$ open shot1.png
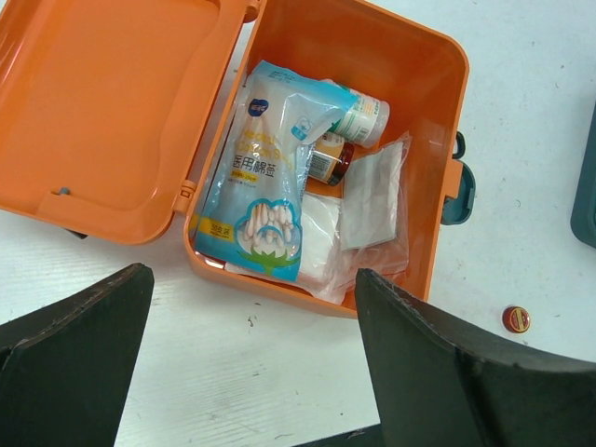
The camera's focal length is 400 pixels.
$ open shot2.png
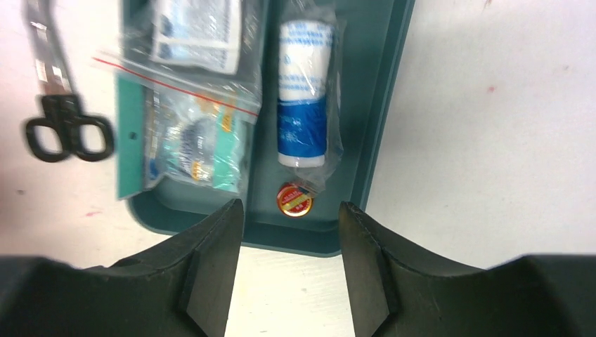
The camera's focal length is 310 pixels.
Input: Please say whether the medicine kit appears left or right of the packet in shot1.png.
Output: Left.
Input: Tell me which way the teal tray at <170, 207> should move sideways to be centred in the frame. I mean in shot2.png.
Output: Right.
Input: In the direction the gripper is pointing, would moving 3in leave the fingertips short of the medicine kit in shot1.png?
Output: Yes.
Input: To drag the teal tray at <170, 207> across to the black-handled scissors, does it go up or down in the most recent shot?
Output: Up.
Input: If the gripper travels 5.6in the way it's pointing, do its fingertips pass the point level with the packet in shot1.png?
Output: No.
